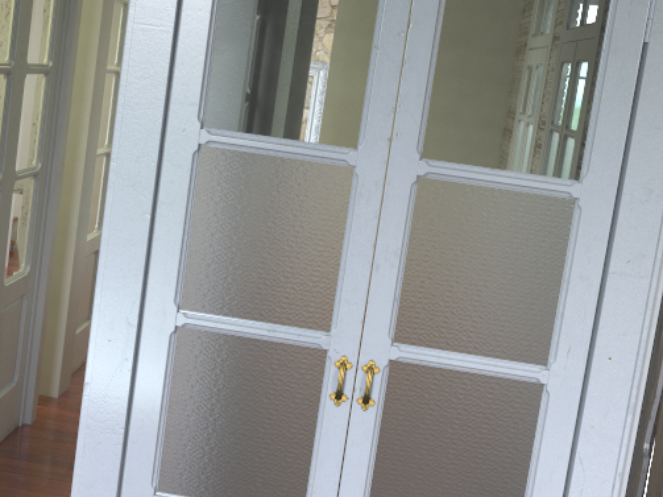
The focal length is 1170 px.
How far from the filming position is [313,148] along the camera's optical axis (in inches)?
104

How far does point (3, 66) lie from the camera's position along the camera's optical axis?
14.1ft

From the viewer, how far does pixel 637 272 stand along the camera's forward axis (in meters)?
2.64

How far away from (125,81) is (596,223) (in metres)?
1.11

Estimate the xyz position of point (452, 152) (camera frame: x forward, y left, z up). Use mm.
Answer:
(2647, -273, 218)

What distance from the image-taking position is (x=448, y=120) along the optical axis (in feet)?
8.65

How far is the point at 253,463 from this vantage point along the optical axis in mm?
2780

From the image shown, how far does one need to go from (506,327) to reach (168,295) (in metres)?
0.79

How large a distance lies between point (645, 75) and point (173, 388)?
129 centimetres

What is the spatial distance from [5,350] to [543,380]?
2.89 meters

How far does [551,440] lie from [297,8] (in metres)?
1.15

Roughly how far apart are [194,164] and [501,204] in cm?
71

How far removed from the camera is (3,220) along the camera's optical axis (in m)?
4.56

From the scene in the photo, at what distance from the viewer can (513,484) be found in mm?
2755

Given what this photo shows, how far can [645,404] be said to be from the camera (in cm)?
368

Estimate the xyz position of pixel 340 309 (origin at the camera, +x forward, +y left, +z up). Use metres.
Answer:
(2.70, -0.02, -0.14)

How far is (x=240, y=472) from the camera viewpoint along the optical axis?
9.14 ft

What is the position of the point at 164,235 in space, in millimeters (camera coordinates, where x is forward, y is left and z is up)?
(2693, 389, 31)
